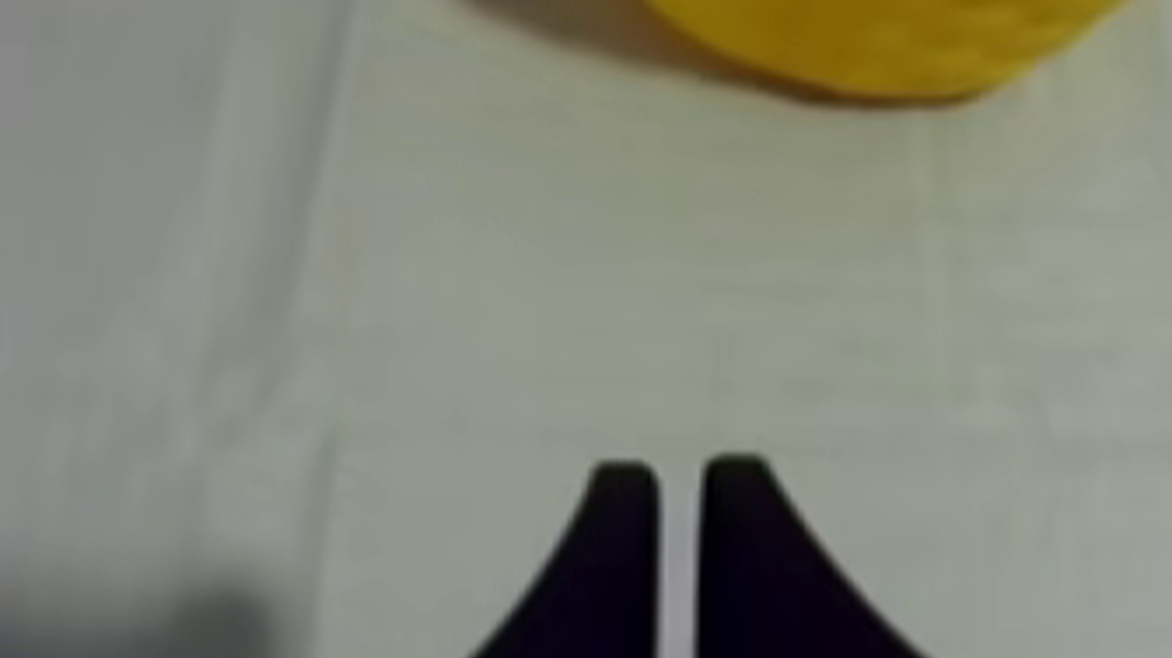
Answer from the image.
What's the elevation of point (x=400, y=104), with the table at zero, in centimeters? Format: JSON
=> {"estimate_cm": 0.0}
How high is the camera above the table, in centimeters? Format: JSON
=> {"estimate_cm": 33.5}
